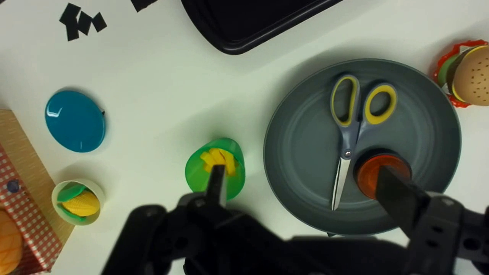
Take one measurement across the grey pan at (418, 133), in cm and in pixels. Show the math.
True size ≈ 24.6 cm
Edge pixels: (282, 204), (438, 87)
Size in the image = √((438 - 282)² + (204 - 87)²) = 195 px
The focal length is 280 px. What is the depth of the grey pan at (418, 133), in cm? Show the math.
Distance from the camera = focal length × true size / size in the image = 280 × 24.6 / 195 = 35.3 cm
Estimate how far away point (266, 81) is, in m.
0.388
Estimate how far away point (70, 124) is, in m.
0.431
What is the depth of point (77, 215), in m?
0.426
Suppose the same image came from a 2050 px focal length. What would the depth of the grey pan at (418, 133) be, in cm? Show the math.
Distance from the camera = focal length × true size / size in the image = 2050 × 24.6 / 195 = 258.6 cm
